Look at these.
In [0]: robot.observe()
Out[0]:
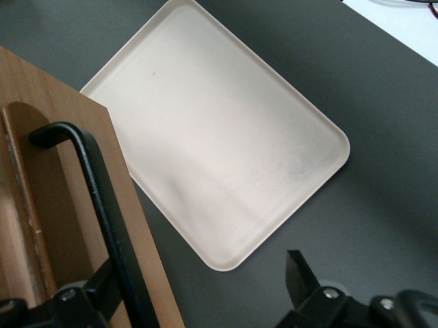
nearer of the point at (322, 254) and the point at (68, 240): the point at (68, 240)
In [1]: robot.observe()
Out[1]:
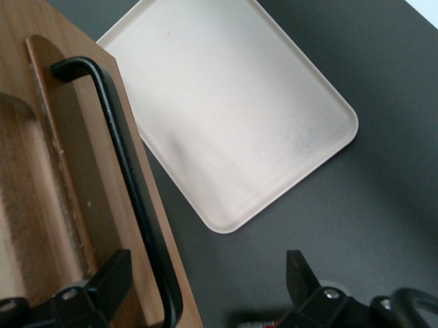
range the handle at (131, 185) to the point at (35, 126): 6.2 cm
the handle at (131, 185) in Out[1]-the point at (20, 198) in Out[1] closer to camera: the point at (20, 198) in Out[1]
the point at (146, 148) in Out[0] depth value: 42.3 cm
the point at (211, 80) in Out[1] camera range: 41.3 cm
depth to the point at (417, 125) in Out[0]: 36.6 cm
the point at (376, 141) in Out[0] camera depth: 37.2 cm
